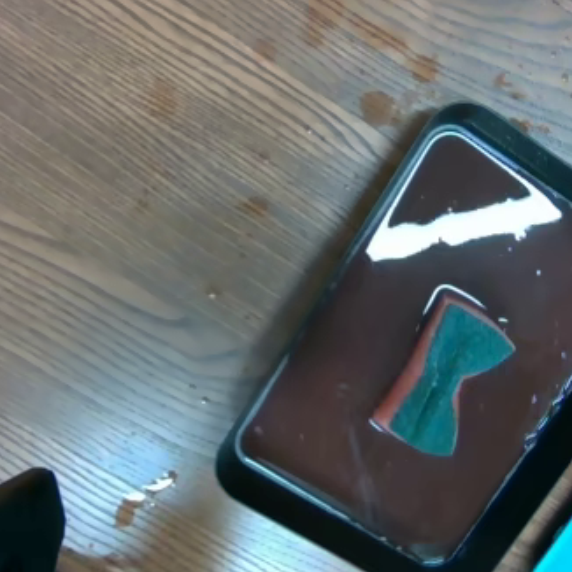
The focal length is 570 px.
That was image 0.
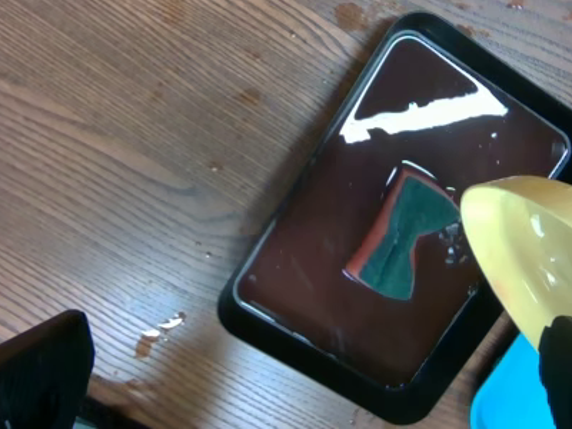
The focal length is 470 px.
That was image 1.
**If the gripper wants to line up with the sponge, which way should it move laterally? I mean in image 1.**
Right

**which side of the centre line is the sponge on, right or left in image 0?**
Right

